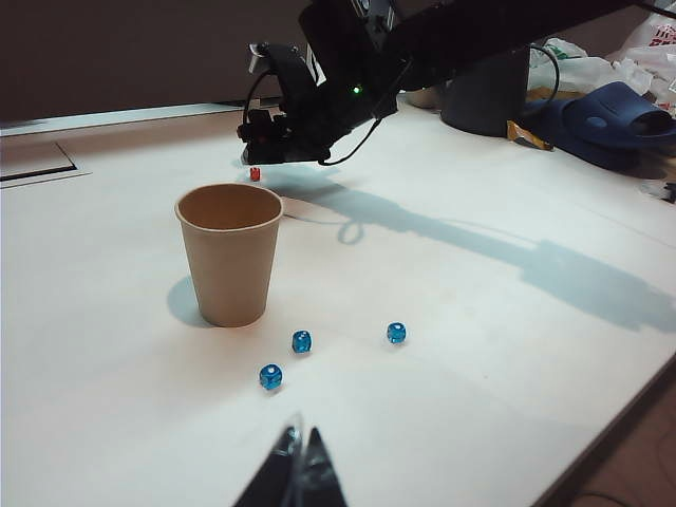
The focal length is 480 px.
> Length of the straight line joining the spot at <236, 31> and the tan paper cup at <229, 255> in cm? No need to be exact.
54 cm
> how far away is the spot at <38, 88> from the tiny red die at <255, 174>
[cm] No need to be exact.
30 cm
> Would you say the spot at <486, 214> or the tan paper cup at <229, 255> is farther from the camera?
The spot at <486, 214>
